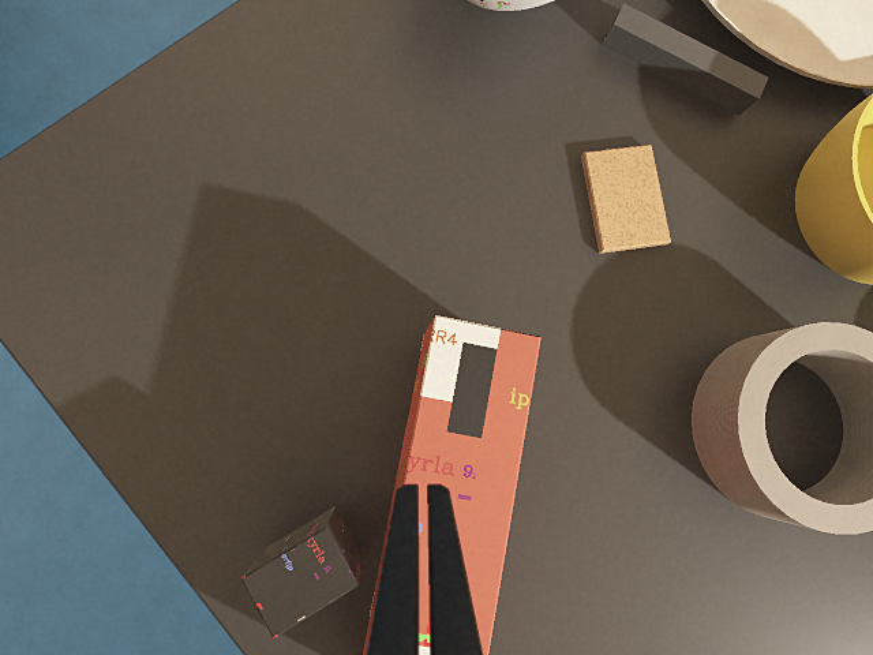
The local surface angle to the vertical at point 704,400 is 0 deg.
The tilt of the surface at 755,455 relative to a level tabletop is 0 deg.
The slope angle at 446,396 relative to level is 0 deg.
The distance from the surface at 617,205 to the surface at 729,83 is 0.095 metres.
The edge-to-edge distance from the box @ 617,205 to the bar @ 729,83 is 0.047 metres.
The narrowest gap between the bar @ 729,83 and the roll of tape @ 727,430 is 0.132 metres.
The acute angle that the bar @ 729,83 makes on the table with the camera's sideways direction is 26 deg.
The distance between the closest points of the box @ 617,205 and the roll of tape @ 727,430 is 0.068 metres.
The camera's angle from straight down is 9 deg.
